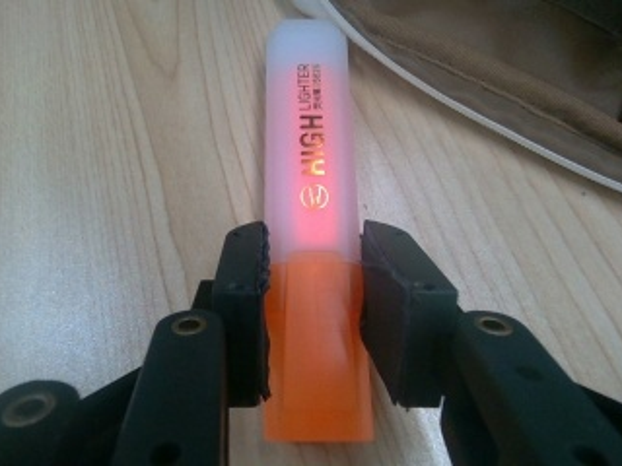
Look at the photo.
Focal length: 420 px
**Question:** Give a pixel on the orange highlighter, and its distance along the optical axis in centimetres.
**Answer:** x=315, y=233, 8.9 cm

